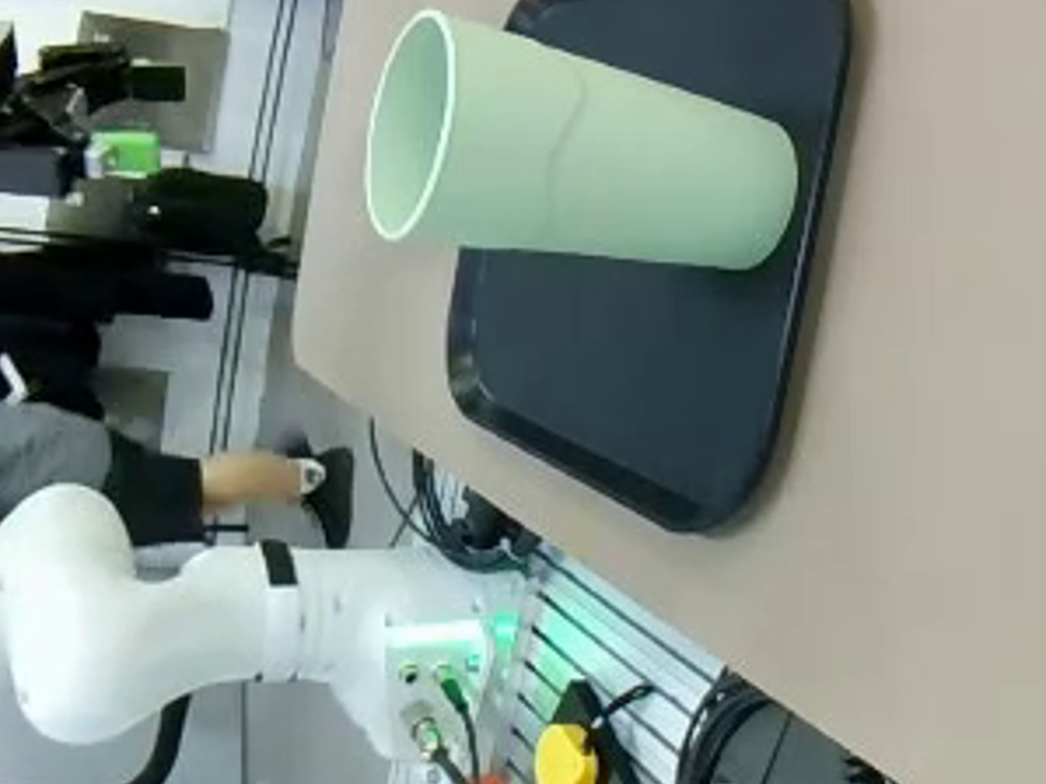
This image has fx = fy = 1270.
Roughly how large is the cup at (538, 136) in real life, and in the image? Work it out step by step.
Real size ≈ 17.1 cm
Edges: (373, 122), (795, 158)
Size in the image = sqrt((795 - 373)^2 + (158 - 122)^2) = 424 px
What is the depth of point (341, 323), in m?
1.013
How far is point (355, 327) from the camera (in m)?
0.977
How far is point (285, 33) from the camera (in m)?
4.107
